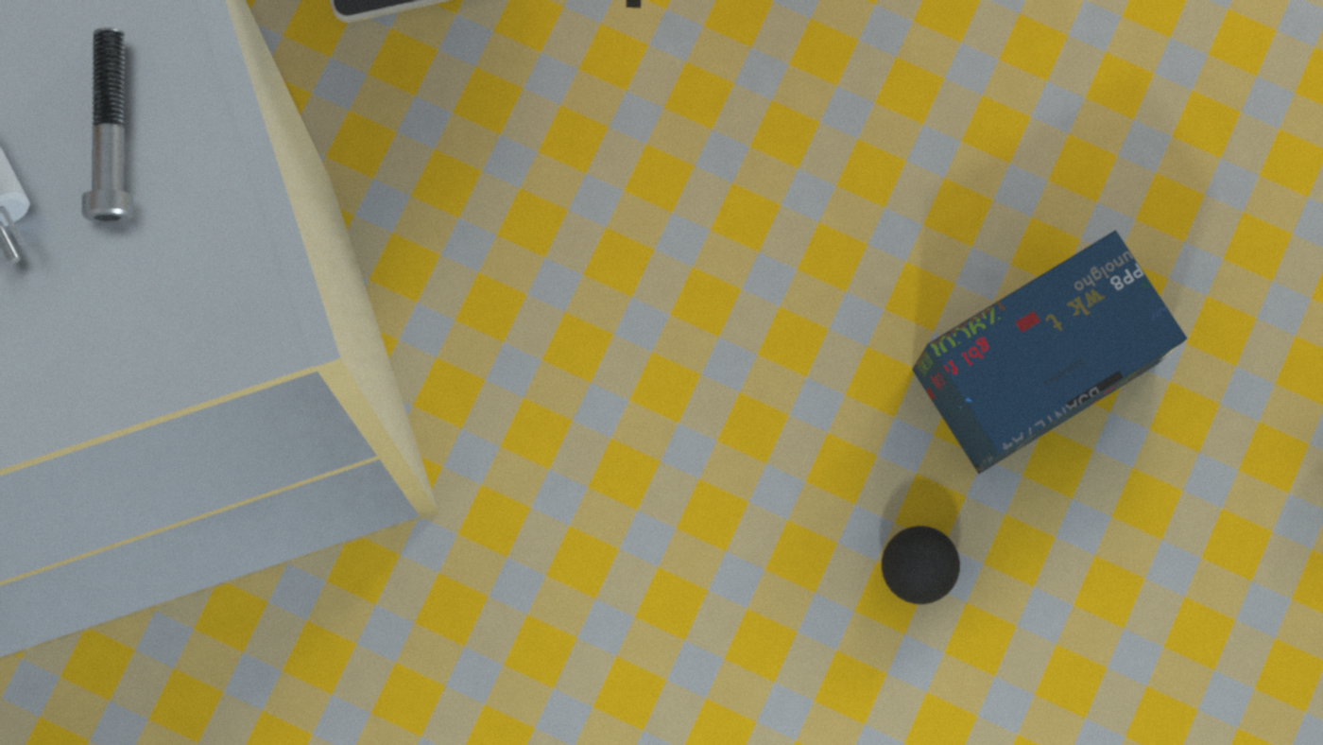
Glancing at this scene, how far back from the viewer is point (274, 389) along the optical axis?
1.103m

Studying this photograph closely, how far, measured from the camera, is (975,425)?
1.272 m

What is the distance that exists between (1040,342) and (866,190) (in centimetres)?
15.4

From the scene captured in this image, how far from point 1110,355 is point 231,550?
48.8cm

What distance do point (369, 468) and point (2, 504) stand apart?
0.877 ft

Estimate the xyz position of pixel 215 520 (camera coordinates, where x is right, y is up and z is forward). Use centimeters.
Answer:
(-24.5, -8.1, 131.3)

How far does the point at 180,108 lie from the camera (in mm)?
898

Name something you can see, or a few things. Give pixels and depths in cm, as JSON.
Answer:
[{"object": "box", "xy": [1047, 351], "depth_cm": 126.9}, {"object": "bolt", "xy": [108, 132], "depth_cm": 88.1}]

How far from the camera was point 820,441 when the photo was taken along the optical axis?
4.381 feet

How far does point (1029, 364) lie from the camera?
1.267 meters

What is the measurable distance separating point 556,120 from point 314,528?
270mm

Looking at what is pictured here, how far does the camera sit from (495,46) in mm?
1376

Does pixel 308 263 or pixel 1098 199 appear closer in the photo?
pixel 308 263

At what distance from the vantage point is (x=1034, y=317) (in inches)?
50.08

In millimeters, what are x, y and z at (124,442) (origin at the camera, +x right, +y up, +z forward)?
(-247, -32, 1098)

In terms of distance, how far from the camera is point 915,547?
4.212 feet

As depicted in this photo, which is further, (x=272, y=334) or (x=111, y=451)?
(x=111, y=451)

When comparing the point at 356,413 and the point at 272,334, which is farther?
the point at 356,413
